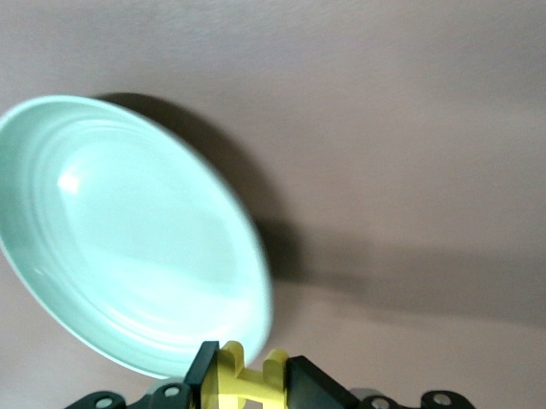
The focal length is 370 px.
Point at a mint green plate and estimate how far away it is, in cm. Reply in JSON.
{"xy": [129, 238], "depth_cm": 24.6}
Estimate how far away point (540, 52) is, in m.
0.14
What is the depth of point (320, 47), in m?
0.16
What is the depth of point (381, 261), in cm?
20.0
